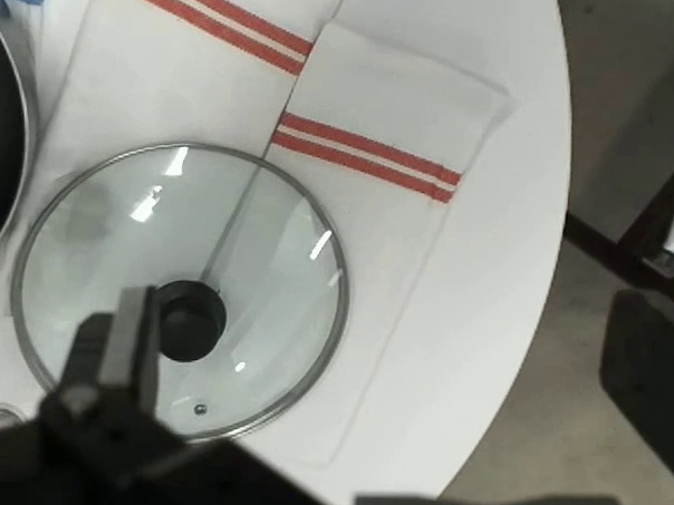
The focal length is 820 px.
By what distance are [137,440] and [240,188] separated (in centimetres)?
48.1

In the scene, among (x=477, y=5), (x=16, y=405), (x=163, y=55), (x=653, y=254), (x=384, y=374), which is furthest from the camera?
(x=653, y=254)

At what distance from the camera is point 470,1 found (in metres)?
0.564

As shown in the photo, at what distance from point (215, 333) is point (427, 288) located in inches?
6.90

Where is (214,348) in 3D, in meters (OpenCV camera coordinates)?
(-0.086, 0.067, 0.571)

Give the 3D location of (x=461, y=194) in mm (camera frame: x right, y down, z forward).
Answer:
(90, -43, 620)

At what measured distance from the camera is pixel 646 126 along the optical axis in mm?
1593

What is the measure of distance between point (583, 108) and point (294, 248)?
1.091 m

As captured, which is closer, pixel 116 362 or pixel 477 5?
pixel 116 362

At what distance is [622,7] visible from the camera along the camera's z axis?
58.63 inches

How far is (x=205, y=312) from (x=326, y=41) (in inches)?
7.93

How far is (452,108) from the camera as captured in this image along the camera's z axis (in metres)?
0.590

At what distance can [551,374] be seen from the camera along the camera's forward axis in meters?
1.779

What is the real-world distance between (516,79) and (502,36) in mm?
33

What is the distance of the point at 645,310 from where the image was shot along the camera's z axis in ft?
0.517

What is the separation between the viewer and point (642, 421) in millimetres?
158

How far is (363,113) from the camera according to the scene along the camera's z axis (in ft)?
1.893

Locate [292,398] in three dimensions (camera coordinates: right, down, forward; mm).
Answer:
(-36, 115, 651)

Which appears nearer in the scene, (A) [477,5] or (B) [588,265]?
(A) [477,5]

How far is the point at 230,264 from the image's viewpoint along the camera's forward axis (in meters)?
0.599

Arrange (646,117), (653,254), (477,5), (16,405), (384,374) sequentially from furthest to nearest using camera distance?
(646,117) → (653,254) → (384,374) → (16,405) → (477,5)

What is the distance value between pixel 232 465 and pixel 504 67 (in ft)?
1.745

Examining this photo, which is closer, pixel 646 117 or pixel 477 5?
pixel 477 5
